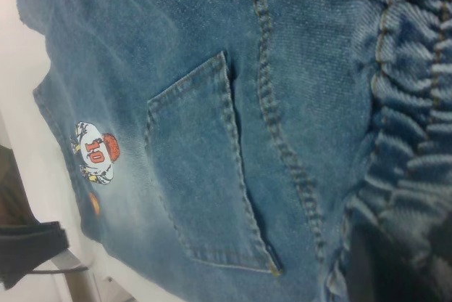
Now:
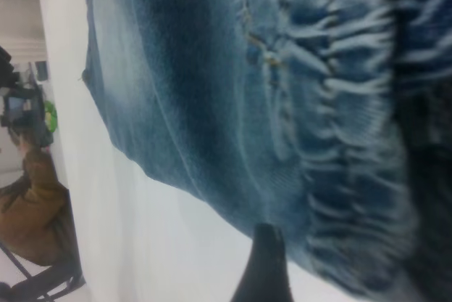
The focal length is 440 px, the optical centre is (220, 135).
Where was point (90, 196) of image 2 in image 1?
[27, 115]
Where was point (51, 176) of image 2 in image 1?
out of view
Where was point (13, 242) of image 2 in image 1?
out of view
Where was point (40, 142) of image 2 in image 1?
out of view
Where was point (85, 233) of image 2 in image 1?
[28, 162]
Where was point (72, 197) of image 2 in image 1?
[11, 130]
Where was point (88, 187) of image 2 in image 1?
[23, 107]
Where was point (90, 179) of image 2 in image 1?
[24, 96]
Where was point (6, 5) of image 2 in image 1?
out of view
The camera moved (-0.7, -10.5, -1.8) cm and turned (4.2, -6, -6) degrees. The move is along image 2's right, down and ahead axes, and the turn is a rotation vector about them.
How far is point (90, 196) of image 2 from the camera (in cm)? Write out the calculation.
Match in image 1: (27, 115)
Lens distortion: small
With the camera's turn undone = (27, 115) rotated by (-4.2, 6, 6) degrees = (81, 130)
Shift in y = 130 - 196 = -66 px
Pixels from centre = 130 - 135 = -5 px
Depth = (focal length * move down - pixels from centre * move ahead) / shift = (440 * (-10.5) - (-5) * (-1.8)) / (-66) = (-4620 - 9) / (-66) = -4629 / (-66) = 70.1 cm
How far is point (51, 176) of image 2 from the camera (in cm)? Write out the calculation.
Match in image 1: out of view, so can't triangulate
Depth ≈ 187.9 cm
